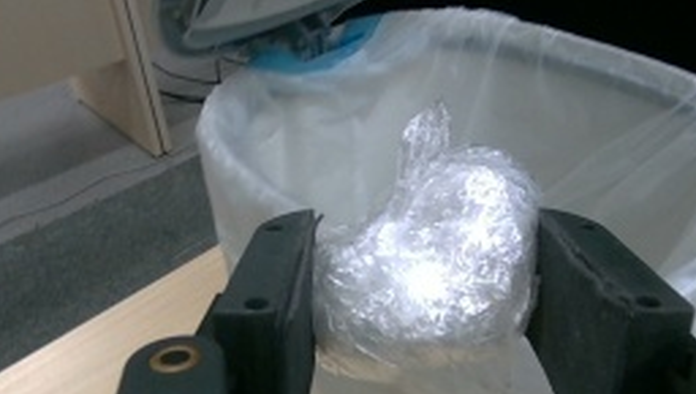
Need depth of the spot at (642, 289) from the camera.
~0.074 metres.

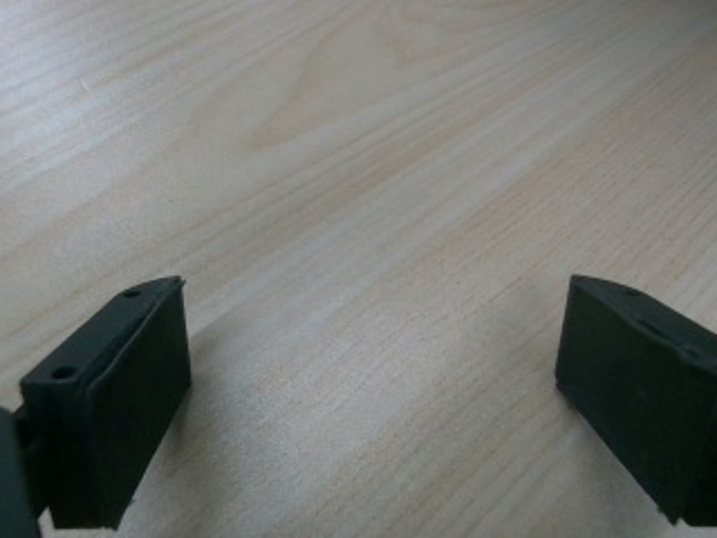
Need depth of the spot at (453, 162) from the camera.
~0.132 metres.

